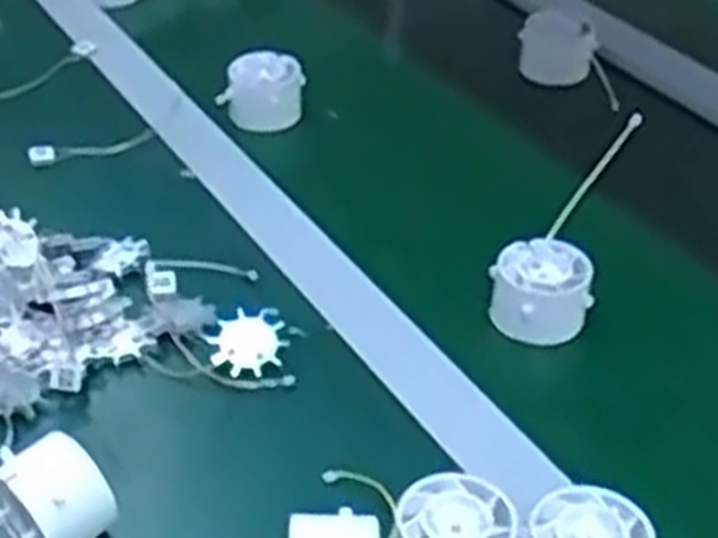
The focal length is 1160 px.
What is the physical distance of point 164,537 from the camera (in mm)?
523

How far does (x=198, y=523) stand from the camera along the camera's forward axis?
1.731 ft

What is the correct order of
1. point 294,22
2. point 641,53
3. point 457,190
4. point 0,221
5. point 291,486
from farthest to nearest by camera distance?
point 294,22, point 641,53, point 457,190, point 0,221, point 291,486

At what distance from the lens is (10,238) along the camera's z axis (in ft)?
2.087

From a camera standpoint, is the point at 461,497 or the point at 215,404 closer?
the point at 461,497

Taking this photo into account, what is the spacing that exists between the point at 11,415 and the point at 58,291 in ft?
0.267

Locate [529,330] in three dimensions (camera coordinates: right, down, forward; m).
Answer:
(0.091, 0.033, 0.629)

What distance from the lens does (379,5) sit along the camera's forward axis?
44.33 inches

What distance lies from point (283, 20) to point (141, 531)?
674 mm

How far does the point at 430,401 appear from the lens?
2.107 feet

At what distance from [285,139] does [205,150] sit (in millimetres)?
90

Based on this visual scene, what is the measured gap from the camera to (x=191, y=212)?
2.373ft

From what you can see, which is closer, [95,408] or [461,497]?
[461,497]

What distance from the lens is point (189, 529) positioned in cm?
52.5

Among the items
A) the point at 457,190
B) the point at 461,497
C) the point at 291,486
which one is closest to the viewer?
the point at 461,497

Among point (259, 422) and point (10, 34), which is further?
point (10, 34)

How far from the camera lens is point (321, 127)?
81.4 cm

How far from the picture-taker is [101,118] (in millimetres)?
780

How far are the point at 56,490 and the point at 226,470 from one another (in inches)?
3.78

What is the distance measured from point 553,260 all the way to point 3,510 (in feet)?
1.042

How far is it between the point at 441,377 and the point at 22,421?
0.234 meters

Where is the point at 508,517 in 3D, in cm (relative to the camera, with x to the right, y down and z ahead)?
(6.2, 10.4, 48.7)

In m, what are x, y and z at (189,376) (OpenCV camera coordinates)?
(-0.088, 0.056, 0.595)
